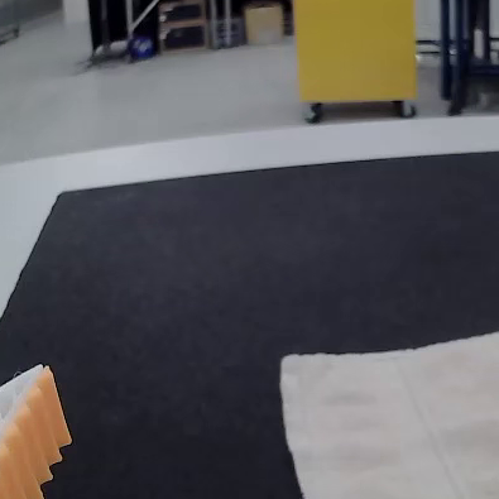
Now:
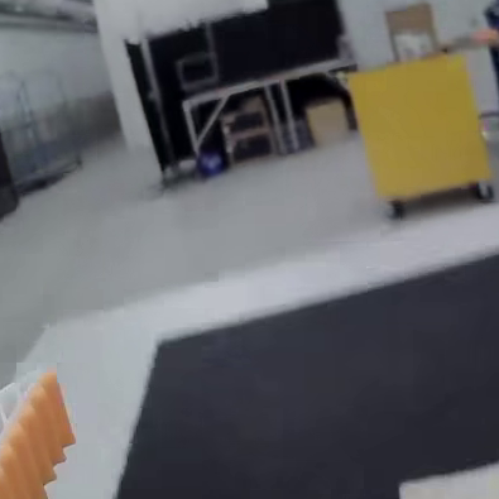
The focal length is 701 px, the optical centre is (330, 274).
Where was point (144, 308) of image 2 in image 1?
[52, 163]
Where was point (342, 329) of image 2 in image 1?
[245, 201]
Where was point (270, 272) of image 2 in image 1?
[182, 141]
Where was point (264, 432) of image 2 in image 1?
[150, 289]
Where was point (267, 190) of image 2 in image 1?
[192, 79]
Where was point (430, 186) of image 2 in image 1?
[354, 98]
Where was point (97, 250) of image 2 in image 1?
[19, 119]
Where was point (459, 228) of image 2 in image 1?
[378, 126]
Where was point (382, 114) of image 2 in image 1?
[319, 20]
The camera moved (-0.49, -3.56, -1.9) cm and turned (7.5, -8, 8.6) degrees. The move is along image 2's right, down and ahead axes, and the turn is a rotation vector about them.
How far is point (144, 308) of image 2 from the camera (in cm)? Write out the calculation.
Match in image 1: (52, 163)
Lens distortion: too large to triangulate
Estimated depth ≈ 105.1 cm
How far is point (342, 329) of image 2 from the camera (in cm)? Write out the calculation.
Match in image 1: (245, 201)
Lens distortion: small
Without the rotation = (245, 201) rotated by (-7.5, 8, -8.6) degrees = (340, 299)
Parallax in y = 299 - 329 = -30 px
Pixels from centre = 299 - 274 = 25 px
Depth = (focal length · move down - pixels from centre · move ahead) / parallax = (701 · (-3.56) - 25 · (-1.9)) / (-30) = (-2495.56 - (-47.5)) / (-30) = -2448.06 / (-30) = 81.6 cm
